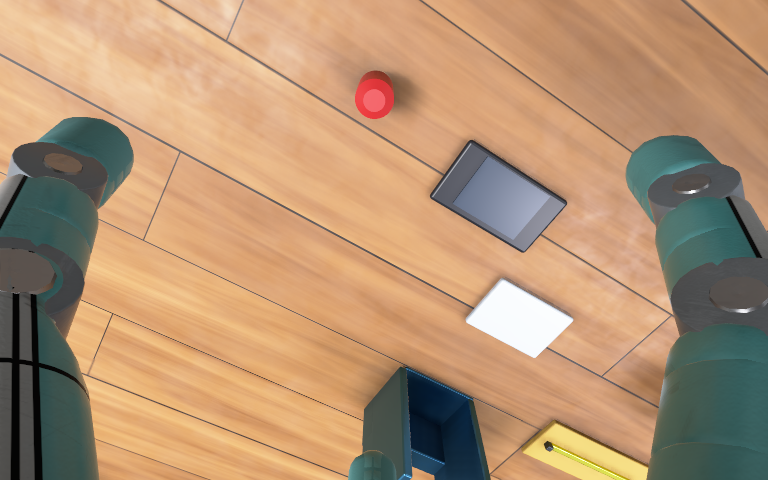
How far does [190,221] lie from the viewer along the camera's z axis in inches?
20.97

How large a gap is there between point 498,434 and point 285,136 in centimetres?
55.0

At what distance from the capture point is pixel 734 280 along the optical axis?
0.223 ft

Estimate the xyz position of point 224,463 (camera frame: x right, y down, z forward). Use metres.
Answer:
(-0.262, 0.368, 0.739)

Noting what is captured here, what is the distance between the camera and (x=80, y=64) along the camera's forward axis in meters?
0.451

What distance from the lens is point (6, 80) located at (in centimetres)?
45.9

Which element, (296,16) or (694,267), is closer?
(694,267)

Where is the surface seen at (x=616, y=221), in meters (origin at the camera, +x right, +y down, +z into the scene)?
(0.275, -0.022, 0.530)

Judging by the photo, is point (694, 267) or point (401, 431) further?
point (401, 431)

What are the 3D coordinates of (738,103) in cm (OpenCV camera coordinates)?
(36.8, -14.2, 46.7)

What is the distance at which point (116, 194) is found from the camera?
1.696 feet

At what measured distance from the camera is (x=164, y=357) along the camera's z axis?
63.2cm

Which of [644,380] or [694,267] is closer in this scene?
[694,267]

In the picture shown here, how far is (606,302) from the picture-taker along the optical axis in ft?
1.919

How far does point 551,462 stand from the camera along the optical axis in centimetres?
71.9

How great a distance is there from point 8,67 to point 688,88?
0.691 m

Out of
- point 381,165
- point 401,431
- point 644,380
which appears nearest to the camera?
point 381,165

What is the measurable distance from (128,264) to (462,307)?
427 mm

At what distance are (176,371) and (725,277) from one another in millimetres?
698

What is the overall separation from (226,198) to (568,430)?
597 mm

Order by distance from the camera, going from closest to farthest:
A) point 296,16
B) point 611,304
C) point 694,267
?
point 694,267 < point 296,16 < point 611,304

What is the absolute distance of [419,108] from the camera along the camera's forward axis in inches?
18.51

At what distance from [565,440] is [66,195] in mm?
768
